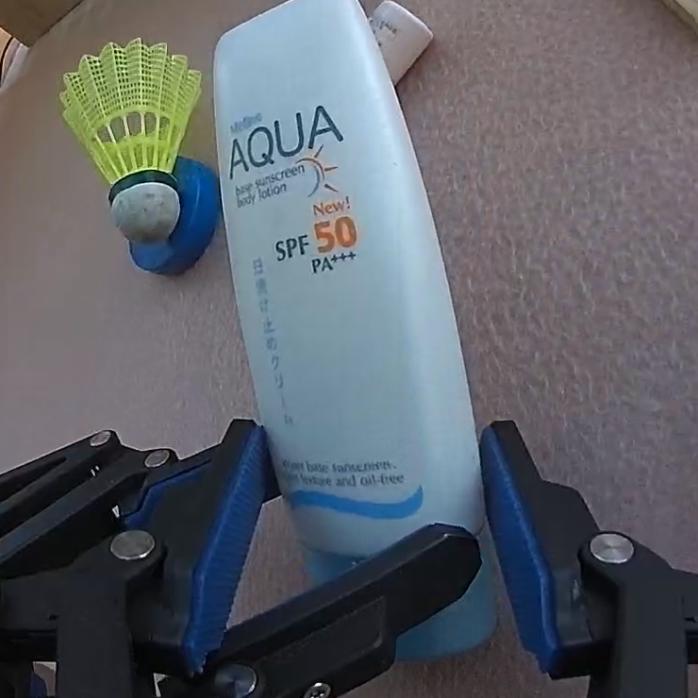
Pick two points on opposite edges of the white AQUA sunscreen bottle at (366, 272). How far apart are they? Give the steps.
Actual size ≈ 4.1 cm
Endpoints: (236, 300), (441, 257)
Apparent size = √((441 − 236)² + (300 − 257)²) = 209 px
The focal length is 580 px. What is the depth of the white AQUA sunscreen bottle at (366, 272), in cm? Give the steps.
Distance = focal length × actual size / apparent size = 580 × 4.1 / 209 = 11.4 cm
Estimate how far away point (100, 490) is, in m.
0.123
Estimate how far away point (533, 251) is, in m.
0.142
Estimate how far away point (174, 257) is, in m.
0.218
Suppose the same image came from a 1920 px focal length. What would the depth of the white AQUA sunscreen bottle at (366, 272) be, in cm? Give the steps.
Distance = focal length × actual size / apparent size = 1920 × 4.1 / 209 = 37.7 cm
